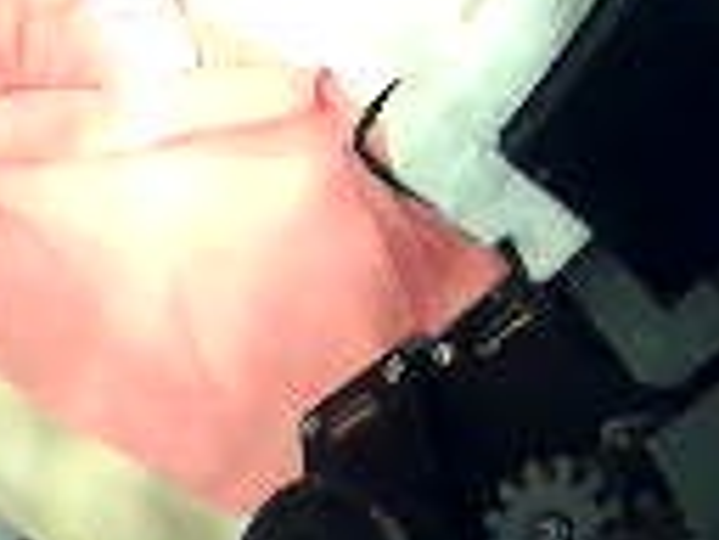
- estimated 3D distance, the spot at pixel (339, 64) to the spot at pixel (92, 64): 12 cm
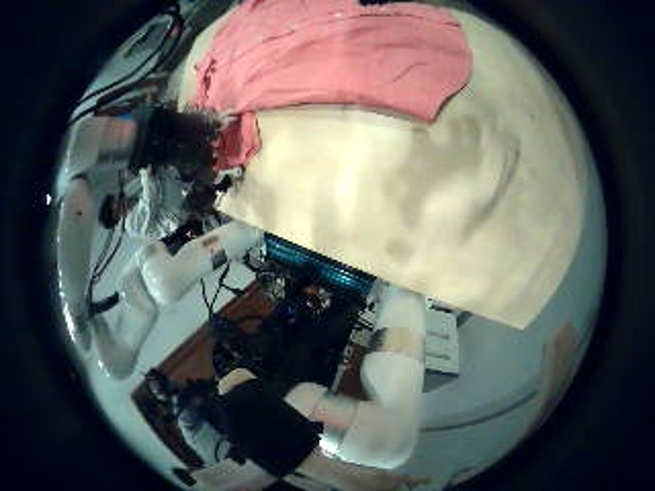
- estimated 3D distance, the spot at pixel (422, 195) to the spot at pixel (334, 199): 13 cm
